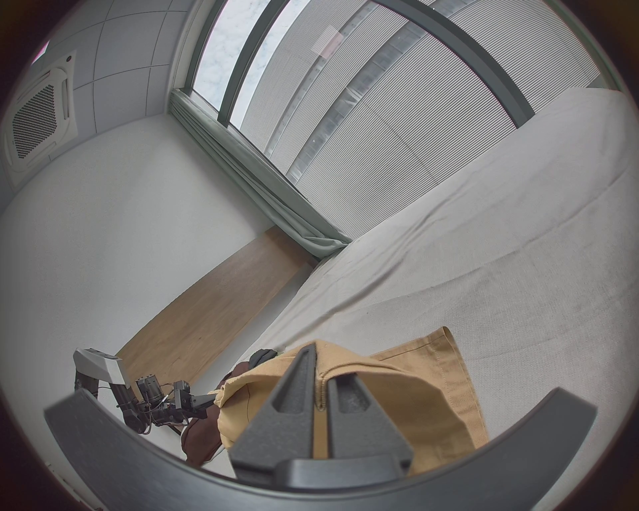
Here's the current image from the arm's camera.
Guess how far the spot at pixel x=437, y=374 is from the lens.
[1] 14cm
[2] 39cm
[3] 24cm
[1] 14cm
From the camera's viewpoint, is the spot at pixel x=228, y=249 closer in than the spot at pixel x=242, y=194?
[1] Yes
[2] No
[1] Yes
What's the as-the-crow-flies distance from the spot at pixel x=228, y=249 to the spot at pixel x=242, y=194?
[1] 51cm
[2] 25cm
[1] 51cm
I'd like the distance from the camera to the spot at pixel x=330, y=253.
[1] 258cm
[2] 547cm
[3] 1161cm
[4] 122cm
[4] 122cm
